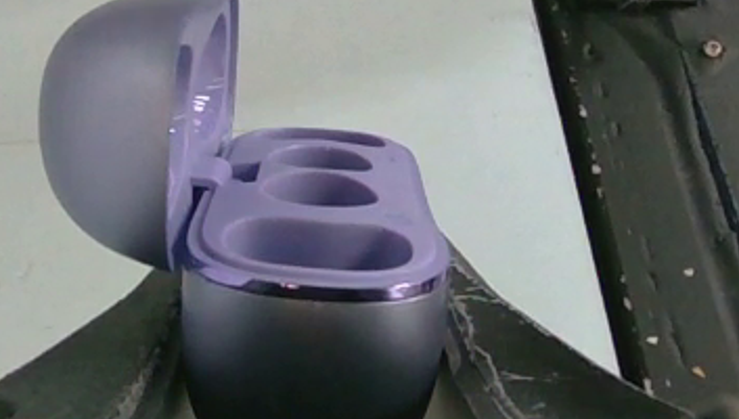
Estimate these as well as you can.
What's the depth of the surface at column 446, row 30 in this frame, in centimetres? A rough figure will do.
I'd say 46 centimetres.
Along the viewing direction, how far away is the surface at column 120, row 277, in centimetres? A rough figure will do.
38 centimetres from the camera.
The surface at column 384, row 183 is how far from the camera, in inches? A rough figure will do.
4 inches, roughly.
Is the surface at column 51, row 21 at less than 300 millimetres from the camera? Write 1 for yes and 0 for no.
0
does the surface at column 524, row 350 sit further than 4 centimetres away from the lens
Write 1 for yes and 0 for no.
1
